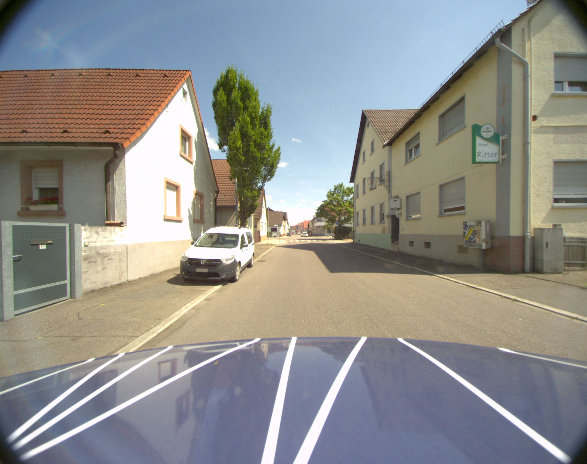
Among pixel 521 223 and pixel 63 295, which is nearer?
pixel 63 295

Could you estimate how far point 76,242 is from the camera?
4.70 metres

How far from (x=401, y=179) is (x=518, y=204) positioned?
7.89 m

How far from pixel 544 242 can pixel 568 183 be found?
2.35 meters

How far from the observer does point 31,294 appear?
13.1 ft

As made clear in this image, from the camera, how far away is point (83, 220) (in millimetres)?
5986

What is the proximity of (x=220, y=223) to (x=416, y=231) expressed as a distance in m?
15.0

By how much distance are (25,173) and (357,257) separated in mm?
14404

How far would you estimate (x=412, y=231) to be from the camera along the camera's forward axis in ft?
41.9

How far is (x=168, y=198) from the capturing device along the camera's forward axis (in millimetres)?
8415

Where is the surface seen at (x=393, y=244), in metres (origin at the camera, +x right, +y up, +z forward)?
(7.49, -0.77, 15.54)

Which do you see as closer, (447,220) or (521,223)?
(521,223)

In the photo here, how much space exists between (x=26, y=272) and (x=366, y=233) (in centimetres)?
2191

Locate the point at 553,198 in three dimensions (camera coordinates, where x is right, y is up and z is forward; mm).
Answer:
(8389, 1160, 6688)

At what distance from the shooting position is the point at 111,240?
5.61 m

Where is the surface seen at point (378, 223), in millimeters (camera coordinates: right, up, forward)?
(7476, 948, 18275)

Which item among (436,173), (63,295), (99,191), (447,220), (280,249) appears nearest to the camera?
(63,295)

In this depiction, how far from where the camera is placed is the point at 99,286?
5251mm

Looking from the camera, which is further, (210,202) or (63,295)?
(210,202)

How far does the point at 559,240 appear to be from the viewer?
21.0 ft

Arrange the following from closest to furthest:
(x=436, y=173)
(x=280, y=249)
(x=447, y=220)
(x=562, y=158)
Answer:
(x=562, y=158) → (x=447, y=220) → (x=436, y=173) → (x=280, y=249)

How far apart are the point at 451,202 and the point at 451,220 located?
36.6 inches

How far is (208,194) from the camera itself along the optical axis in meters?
12.1
